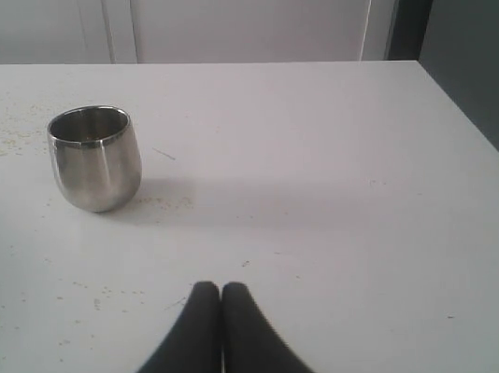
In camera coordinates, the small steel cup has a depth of 0.362 m.
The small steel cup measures 0.071 m across.
